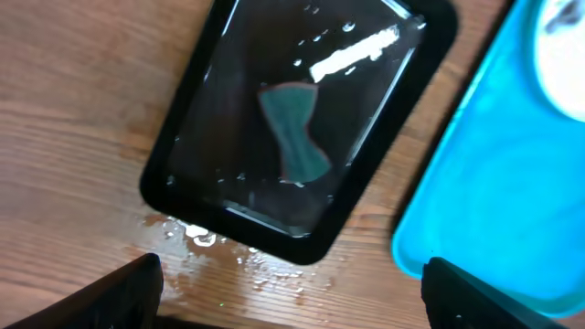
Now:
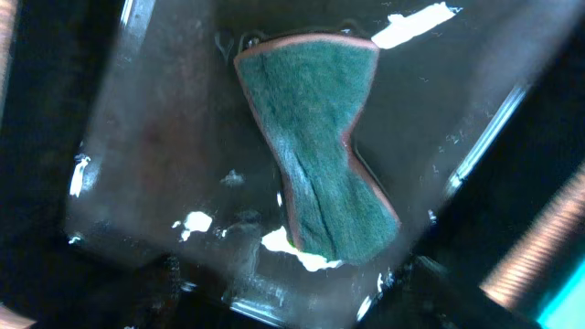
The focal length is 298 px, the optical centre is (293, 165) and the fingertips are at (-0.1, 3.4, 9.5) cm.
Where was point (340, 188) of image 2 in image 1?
[304, 148]
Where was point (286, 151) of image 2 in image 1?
[280, 132]
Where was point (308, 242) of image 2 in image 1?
[288, 175]
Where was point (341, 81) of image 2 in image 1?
[302, 103]
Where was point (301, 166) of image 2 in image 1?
[287, 139]
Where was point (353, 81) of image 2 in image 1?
[307, 102]
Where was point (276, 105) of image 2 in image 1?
[275, 113]
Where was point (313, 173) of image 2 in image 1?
[292, 141]
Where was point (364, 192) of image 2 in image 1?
[314, 150]
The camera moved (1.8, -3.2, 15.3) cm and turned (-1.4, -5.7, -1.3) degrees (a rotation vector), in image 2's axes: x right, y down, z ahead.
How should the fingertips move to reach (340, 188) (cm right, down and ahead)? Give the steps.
Same point in image 1: (304, 148)
Lens distortion: small
With the camera's turn undone = (304, 148) rotated by (1.4, 5.7, 1.3) degrees = (334, 141)
Parallax in y = 141 − 188 = -47 px
Pixels from centre = 141 − 165 = -24 px
Depth = (focal length × move down − pixels from centre × move ahead) ÷ parallax = (298 × (-3.2) − (-24) × 15.3) ÷ (-47) = (-953.6 − (-367.2)) ÷ (-47) = -586.4 ÷ (-47) = 12.5 cm
Right of the camera = (x − centre x) × depth ÷ focal length = (340 − 293) × 12.5 ÷ 298 = 2.0 cm
Down from the camera = (y − centre y) × depth ÷ focal length = (188 − 165) × 12.5 ÷ 298 = 1.0 cm
From the fingertips = (right, down, depth) − fingertips = (2.0, 1.0, 12.5) − (-0.1, 3.4, 9.5) = (2.1, -2.4, 3.0) cm
Between the fingers? no
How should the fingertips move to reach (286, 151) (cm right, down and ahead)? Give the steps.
Same point in image 1: (280, 132)
Lens distortion: small, but there's too little parallax to triangulate reliably
Depth by eye ≈ 12.1 cm
Right of the camera = (x − centre x) × depth ÷ focal length = (286 − 293) × 12.1 ÷ 298 = -0.3 cm
Down from the camera = (y − centre y) × depth ÷ focal length = (151 − 165) × 12.1 ÷ 298 = -0.6 cm
From the fingertips = (right, down, depth) − fingertips = (-0.3, -0.6, 12.1) − (-0.1, 3.4, 9.5) = (-0.2, -4.0, 2.6) cm
Between the fingers? no
